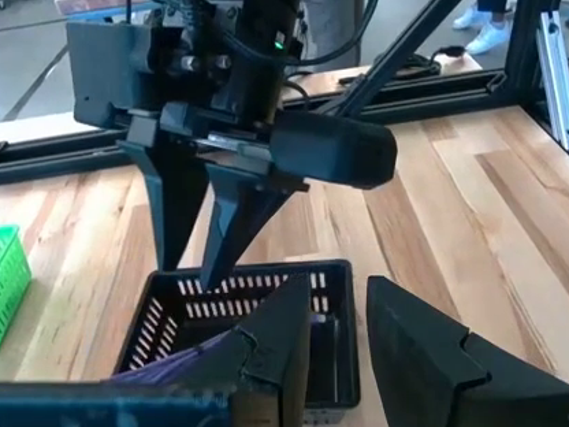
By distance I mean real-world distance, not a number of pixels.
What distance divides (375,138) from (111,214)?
0.397 m

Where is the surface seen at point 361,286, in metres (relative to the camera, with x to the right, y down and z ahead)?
(0.067, 0.063, 0.378)

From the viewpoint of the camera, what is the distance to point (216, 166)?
222 mm

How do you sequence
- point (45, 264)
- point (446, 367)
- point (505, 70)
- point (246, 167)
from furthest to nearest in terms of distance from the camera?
point (505, 70), point (45, 264), point (246, 167), point (446, 367)

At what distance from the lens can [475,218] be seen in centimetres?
42.0

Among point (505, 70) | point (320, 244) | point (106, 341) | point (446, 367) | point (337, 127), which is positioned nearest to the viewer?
point (446, 367)

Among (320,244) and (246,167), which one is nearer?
(246,167)

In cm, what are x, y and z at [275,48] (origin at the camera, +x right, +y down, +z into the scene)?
(-0.4, -8.4, 22.9)

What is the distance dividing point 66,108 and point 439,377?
123.89 inches

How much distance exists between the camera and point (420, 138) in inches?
21.26

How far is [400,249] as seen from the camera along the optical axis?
40.4 cm

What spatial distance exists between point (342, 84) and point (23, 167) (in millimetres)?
453

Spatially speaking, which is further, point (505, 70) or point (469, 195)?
point (505, 70)

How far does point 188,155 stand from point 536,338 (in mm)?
278

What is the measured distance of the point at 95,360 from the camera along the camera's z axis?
36.2cm

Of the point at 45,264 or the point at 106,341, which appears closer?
the point at 106,341

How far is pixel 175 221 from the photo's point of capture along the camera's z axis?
0.872ft

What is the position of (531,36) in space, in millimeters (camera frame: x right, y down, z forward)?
(288, -206, 507)

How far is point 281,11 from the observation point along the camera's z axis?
0.226 metres

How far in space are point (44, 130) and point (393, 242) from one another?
571mm

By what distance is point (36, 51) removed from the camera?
3744 mm

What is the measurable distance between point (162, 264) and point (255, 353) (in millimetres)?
210

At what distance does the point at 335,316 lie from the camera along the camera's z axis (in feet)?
1.131
